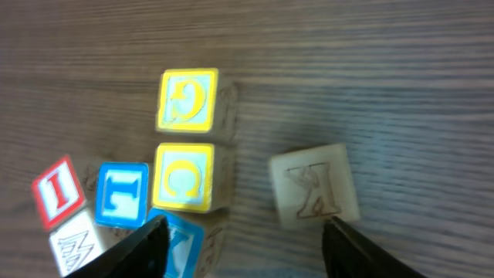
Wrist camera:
Question: Pick the item nearer the photo's right edge: the blue-faced block at pixel <197, 231> or the blue-topped block at pixel <122, 177>?
Answer: The blue-faced block

Question: From the camera's perspective, if the gripper moves sideways to knock the blue-topped block at pixel <122, 177> aside, is the gripper side farthest from the blue-topped block at pixel <122, 177> its right or left?
Answer: Right

